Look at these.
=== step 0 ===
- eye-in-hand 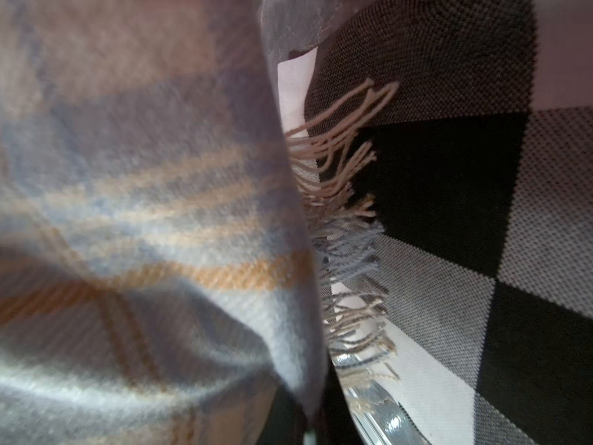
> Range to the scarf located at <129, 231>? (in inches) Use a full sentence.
The scarf located at <129, 231> sits 2.3 inches from the camera.
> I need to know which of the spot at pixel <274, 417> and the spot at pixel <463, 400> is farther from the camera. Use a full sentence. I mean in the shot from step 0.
Of the spot at pixel <274, 417> and the spot at pixel <463, 400>, the one sitting further away is the spot at pixel <463, 400>.
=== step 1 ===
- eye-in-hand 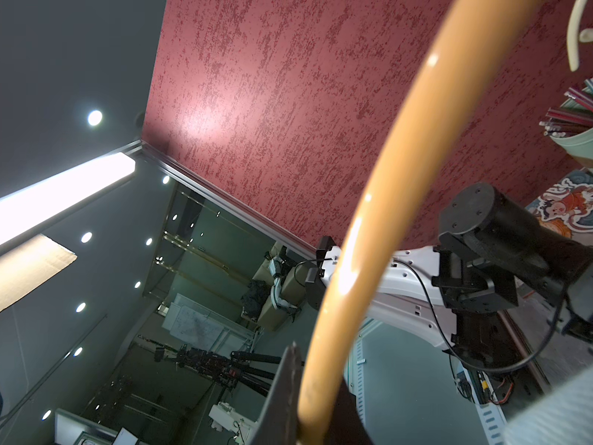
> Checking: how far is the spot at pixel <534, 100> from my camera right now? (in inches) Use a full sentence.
The distance from the camera to the spot at pixel <534, 100> is 19.8 inches.
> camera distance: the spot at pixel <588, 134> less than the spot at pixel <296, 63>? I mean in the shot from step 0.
Yes.
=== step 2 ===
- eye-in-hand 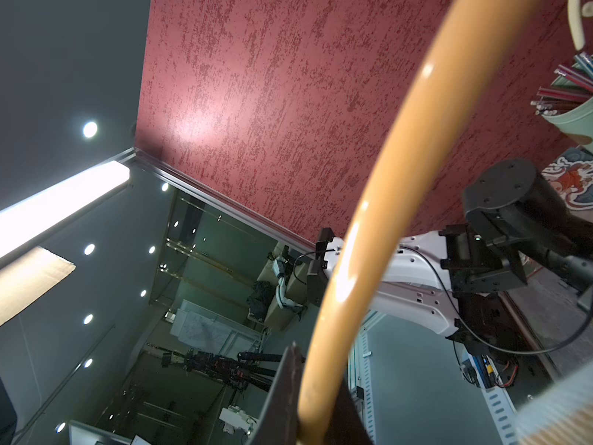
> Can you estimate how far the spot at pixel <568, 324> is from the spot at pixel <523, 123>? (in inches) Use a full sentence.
Measured point to point, the spot at pixel <523, 123> and the spot at pixel <568, 324> are 15.6 inches apart.
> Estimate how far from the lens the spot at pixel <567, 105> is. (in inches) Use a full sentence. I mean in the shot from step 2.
The estimated depth of the spot at pixel <567, 105> from the camera is 16.2 inches.
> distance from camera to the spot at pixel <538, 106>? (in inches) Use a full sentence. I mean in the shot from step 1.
The distance between the camera and the spot at pixel <538, 106> comes out to 19.9 inches.
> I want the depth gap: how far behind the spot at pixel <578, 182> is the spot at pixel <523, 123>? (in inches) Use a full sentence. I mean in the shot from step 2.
The front-to-back separation from the spot at pixel <578, 182> back to the spot at pixel <523, 123> is 3.0 inches.
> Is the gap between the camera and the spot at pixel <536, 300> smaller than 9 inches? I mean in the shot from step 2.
No.
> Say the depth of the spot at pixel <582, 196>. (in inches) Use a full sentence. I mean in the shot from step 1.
The spot at pixel <582, 196> appears at a camera distance of 18.6 inches.
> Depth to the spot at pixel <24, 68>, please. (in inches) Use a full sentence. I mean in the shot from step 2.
The image puts the spot at pixel <24, 68> at a depth of 62.7 inches.
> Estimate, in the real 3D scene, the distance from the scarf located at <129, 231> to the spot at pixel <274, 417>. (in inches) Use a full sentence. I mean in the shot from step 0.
The actual distance between the scarf located at <129, 231> and the spot at pixel <274, 417> is close to 2.2 inches.
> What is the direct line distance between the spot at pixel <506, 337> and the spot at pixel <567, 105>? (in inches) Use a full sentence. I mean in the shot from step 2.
Taking depth into account, the spot at pixel <506, 337> and the spot at pixel <567, 105> are 15.6 inches apart.
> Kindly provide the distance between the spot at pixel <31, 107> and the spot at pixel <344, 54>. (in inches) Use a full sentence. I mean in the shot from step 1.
The Euclidean distance from the spot at pixel <31, 107> to the spot at pixel <344, 54> measures 88.5 inches.
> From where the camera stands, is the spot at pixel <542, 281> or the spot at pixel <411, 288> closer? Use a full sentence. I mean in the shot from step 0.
Looking at the spot at pixel <542, 281> and the spot at pixel <411, 288>, the camera sits closer to the spot at pixel <542, 281>.
